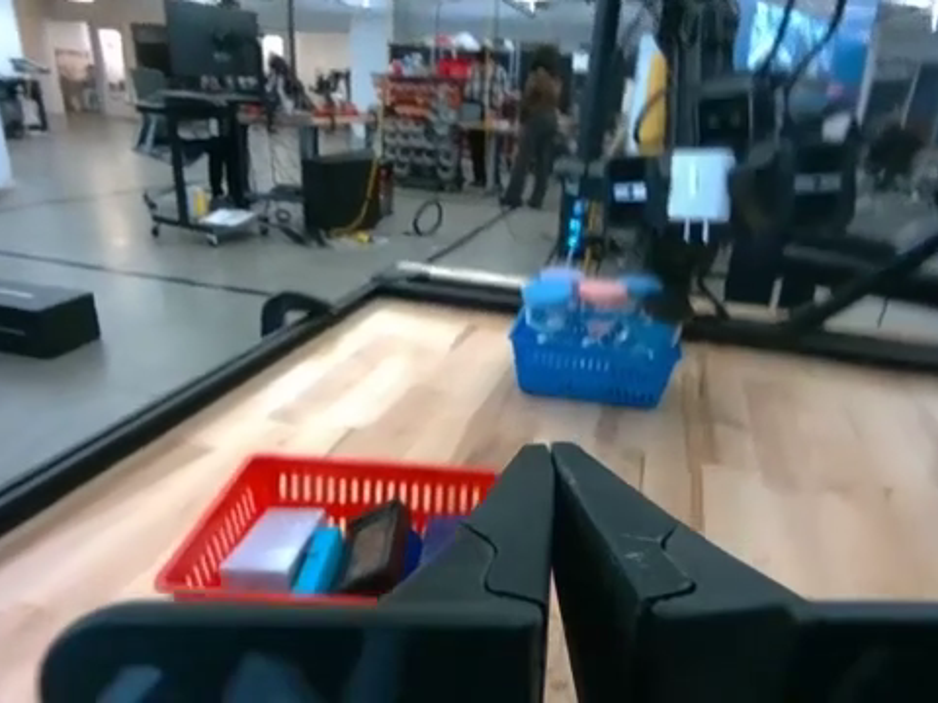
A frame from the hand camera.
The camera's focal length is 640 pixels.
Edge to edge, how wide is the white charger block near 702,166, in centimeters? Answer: Approx. 4 centimeters.
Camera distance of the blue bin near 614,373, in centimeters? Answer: Approx. 56 centimeters.
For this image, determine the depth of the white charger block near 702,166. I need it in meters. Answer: Approx. 0.43 meters.
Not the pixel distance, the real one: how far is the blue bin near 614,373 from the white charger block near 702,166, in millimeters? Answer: Approx. 197 millimeters.
